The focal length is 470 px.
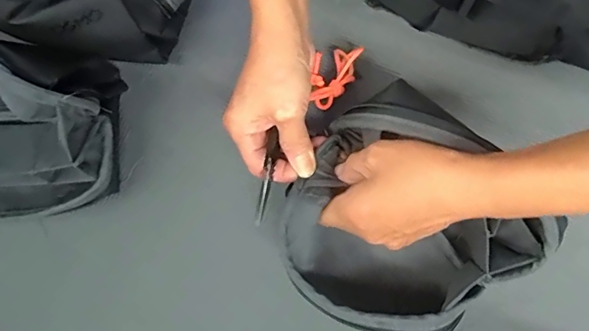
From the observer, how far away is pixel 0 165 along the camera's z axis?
13.61 inches

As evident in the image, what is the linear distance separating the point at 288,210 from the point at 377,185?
6.8 centimetres

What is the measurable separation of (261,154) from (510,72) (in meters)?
0.243

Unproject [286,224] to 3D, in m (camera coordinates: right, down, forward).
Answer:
(-0.004, 0.038, 0.315)

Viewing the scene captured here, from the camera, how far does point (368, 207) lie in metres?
0.281

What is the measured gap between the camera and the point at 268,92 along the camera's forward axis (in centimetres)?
30.4

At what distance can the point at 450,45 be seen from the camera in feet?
1.375

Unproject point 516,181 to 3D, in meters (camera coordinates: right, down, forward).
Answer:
(0.120, 0.008, 0.245)

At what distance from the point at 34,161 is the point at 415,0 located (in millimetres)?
306

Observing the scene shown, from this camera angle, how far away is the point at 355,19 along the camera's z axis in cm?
41.9

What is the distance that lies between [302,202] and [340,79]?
0.371 feet

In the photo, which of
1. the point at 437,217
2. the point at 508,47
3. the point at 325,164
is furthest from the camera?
the point at 508,47

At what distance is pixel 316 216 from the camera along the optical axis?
0.309 m

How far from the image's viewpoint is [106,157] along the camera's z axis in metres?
0.360

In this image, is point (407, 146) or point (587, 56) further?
point (587, 56)

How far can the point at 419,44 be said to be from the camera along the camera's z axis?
0.423m

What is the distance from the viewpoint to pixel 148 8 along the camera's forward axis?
358 mm

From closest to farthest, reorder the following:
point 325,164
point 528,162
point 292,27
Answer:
point 528,162 → point 292,27 → point 325,164

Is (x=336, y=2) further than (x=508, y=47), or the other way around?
(x=336, y=2)

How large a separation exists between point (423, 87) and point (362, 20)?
8.5 cm

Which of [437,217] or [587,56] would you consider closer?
[437,217]

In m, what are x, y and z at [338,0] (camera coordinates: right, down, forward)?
(0.041, -0.150, 0.412)

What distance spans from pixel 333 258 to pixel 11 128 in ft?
0.849
